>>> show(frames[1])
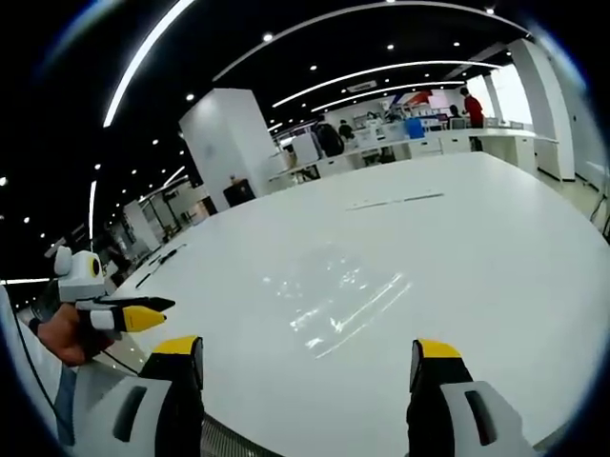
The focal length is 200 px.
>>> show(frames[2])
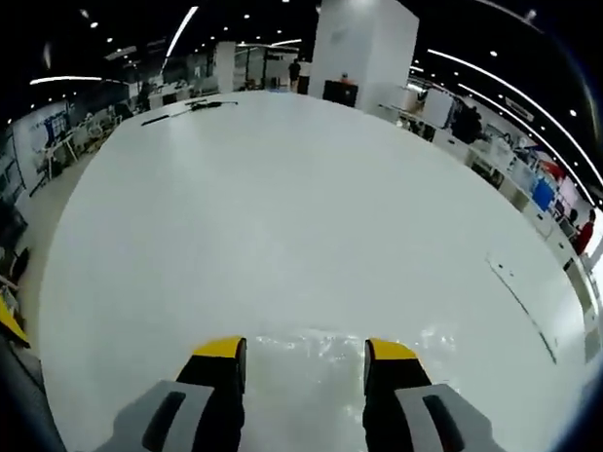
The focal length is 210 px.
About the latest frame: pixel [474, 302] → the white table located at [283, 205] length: 26.5 centimetres.
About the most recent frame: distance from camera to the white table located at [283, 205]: 24.6 centimetres.
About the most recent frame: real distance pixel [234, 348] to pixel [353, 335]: 9.5 centimetres.
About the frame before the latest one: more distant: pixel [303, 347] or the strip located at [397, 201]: The strip located at [397, 201].
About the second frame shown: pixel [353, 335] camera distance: 13.8 centimetres.
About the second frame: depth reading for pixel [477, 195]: 41.3 centimetres.
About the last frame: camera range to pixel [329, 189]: 28.6 centimetres.
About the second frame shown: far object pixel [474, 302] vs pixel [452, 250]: Pixel [452, 250].
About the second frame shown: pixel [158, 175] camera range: 27.7 centimetres.
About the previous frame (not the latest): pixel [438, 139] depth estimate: 172.8 centimetres.
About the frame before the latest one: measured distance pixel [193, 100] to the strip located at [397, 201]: 412.5 centimetres.
